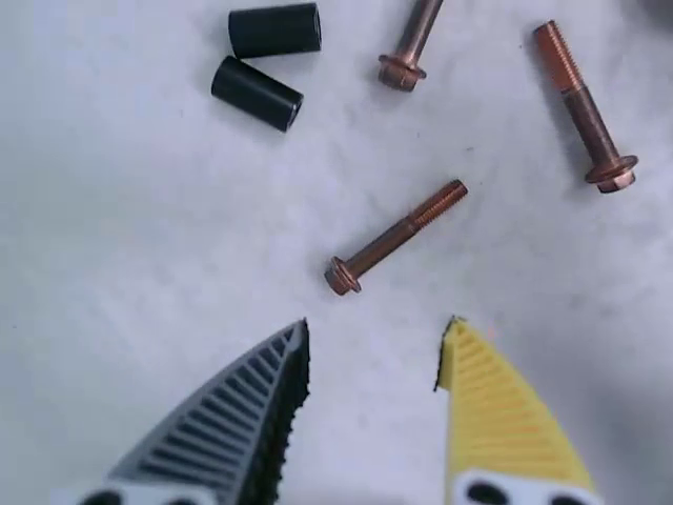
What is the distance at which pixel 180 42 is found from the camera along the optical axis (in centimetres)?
20.1

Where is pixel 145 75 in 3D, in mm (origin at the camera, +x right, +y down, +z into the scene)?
(-83, -77, 205)

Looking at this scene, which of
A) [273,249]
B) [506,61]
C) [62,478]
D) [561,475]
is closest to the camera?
[561,475]

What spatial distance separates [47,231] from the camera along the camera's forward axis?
0.230 metres

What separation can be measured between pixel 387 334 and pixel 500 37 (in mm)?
142

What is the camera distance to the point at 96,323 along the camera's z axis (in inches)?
9.60

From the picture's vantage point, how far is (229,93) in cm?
19.0

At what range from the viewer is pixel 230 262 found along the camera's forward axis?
231 millimetres

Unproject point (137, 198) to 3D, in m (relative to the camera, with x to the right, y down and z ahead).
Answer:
(-0.094, -0.026, 0.223)

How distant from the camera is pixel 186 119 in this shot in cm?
21.1

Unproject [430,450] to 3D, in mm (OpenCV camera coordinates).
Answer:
(50, 106, 257)

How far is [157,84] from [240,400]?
0.162 m

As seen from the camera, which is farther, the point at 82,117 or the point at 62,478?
the point at 62,478

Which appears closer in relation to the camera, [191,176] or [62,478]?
[191,176]

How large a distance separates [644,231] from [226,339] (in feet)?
0.673

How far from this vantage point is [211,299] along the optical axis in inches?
9.36

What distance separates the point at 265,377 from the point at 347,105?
0.139 metres

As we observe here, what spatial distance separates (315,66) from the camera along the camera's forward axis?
0.662 ft

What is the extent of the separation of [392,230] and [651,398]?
160 mm

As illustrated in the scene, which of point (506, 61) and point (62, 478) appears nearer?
point (506, 61)

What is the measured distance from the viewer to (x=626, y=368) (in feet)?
0.775

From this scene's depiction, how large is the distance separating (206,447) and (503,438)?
2.05 inches

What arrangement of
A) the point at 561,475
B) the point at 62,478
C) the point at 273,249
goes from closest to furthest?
the point at 561,475 < the point at 273,249 < the point at 62,478
